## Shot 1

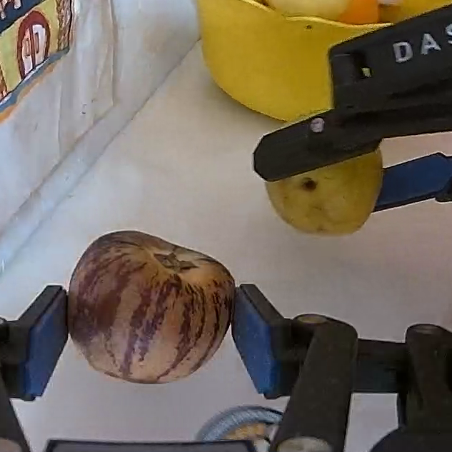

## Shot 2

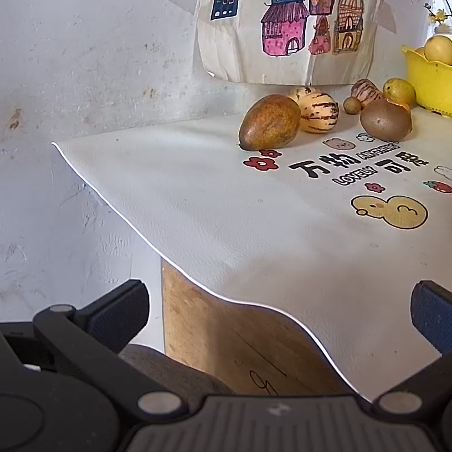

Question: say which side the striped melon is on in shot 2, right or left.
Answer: Right.

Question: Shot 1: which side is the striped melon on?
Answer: Left.

